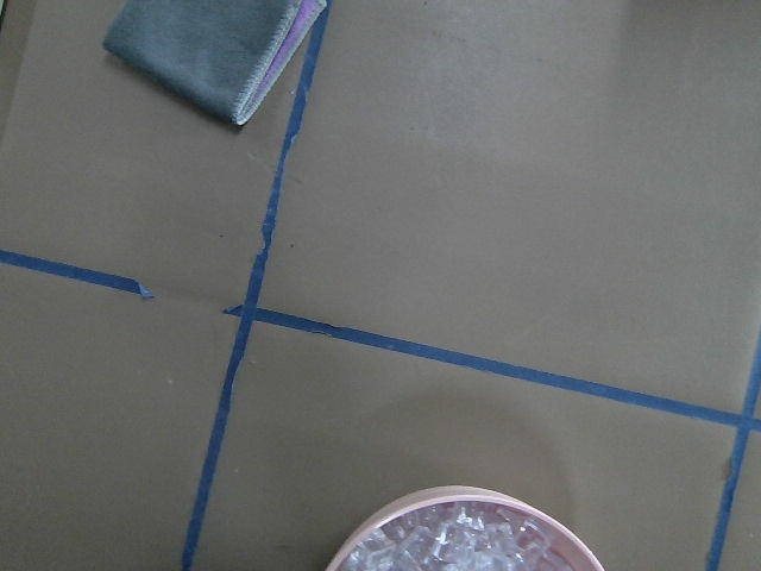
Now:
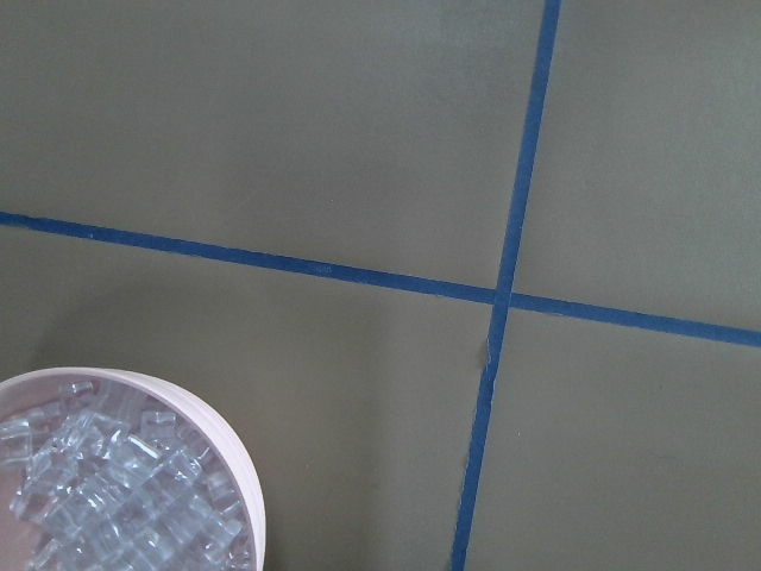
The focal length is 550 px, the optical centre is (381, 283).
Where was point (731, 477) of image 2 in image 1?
out of view
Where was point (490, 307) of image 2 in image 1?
[735, 429]
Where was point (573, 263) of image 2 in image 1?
out of view
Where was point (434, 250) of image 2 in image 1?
[693, 379]
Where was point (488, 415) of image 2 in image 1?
[727, 519]
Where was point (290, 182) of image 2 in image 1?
[575, 313]
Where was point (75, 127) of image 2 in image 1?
[382, 248]
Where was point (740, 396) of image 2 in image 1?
out of view
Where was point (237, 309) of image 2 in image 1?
[521, 421]
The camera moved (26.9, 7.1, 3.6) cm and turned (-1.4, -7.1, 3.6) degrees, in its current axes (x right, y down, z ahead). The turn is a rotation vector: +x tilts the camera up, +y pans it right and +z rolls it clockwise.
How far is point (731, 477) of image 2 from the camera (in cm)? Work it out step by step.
Match in image 1: out of view, so can't triangulate
Depth ≈ 35.5 cm
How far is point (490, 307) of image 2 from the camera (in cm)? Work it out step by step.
Match in image 1: (735, 429)
Lens distortion: small
Corrected for the turn = (735, 429) rotated by (1.4, 7.1, -3.6) degrees = (847, 401)
Shift in x = 847 - 490 = 357 px
Pixels from centre = 847 - 381 = 466 px
Depth = (focal length · move right - pixels from centre · move ahead) / shift = (550 · 26.9 - 466 · 3.6) / 357 = (14795 - 1677.6) / 357 = 13117.4 / 357 = 36.7 cm
